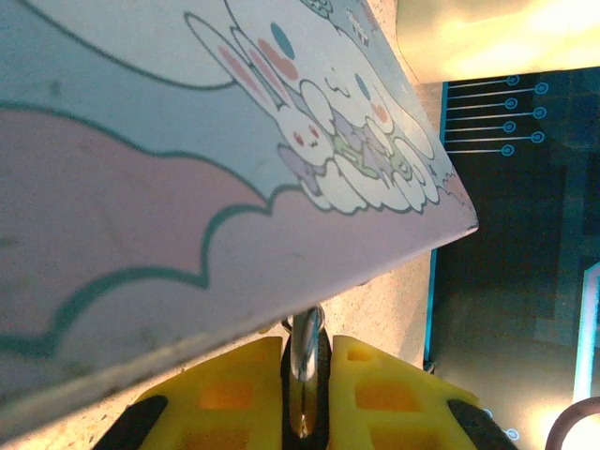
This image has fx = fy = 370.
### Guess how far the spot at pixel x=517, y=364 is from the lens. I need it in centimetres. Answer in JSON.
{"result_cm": 56}

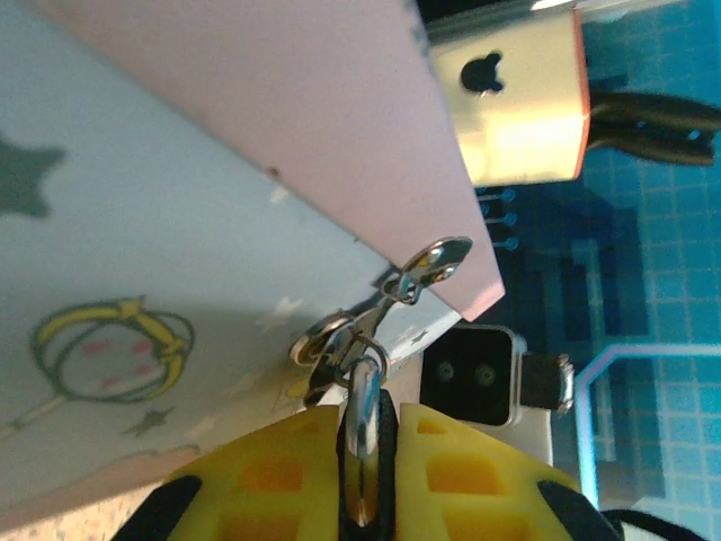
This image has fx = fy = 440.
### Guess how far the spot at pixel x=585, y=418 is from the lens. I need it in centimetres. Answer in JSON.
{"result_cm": 58}

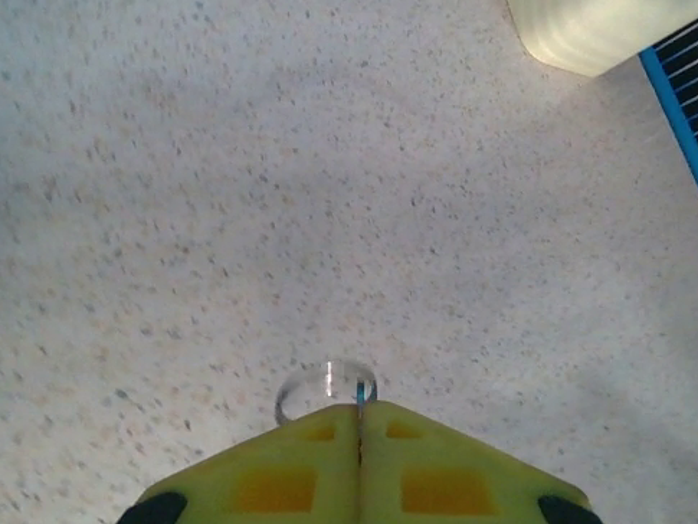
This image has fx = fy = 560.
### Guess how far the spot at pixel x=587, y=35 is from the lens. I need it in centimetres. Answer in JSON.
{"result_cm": 44}

